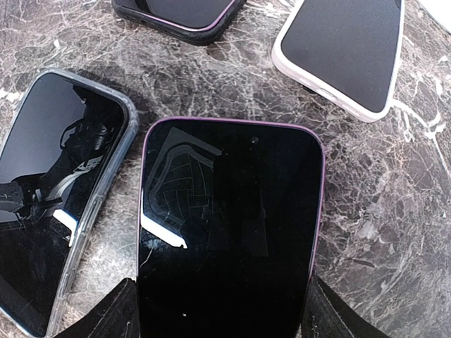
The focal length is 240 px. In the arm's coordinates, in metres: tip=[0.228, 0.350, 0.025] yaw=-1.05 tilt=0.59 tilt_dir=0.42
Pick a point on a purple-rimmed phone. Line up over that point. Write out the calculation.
Purple-rimmed phone: at (229, 232)
Where the gripper would land: (220, 292)
Offset right in the image ≈ 0.003 m
Offset up in the image ≈ 0.027 m
Image right, in the arm's axes = (cos(yaw), sin(yaw)) = (cos(-1.05), sin(-1.05)) = (0.498, -0.867)
Image up, in the arm's axes = (-sin(yaw), cos(yaw)) = (0.867, 0.498)
Move = offset right × image right + offset up × image up = 0.003 × (0.498, -0.867) + 0.027 × (0.867, 0.498) = (0.025, 0.011) m
Target = tip + move = (0.228, 0.350) + (0.025, 0.011) = (0.253, 0.361) m
Distance to move = √(0.025² + 0.011²) = 0.027 m
Already lined up (within 0.02 m)? 0.027 ≥ 0.02, so no
